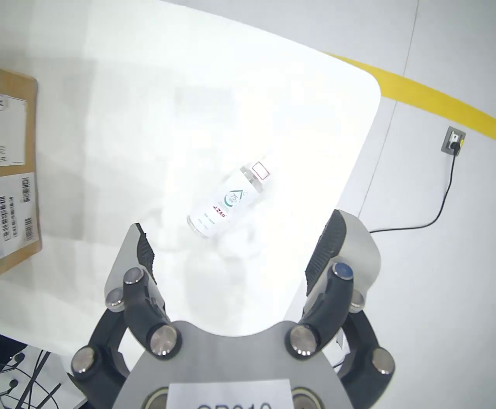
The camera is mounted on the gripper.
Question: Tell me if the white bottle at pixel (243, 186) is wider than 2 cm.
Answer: Yes

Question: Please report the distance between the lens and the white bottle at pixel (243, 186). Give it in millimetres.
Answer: The white bottle at pixel (243, 186) sits about 200 mm away.

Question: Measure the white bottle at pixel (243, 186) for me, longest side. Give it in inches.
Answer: That's around 4.3 in.

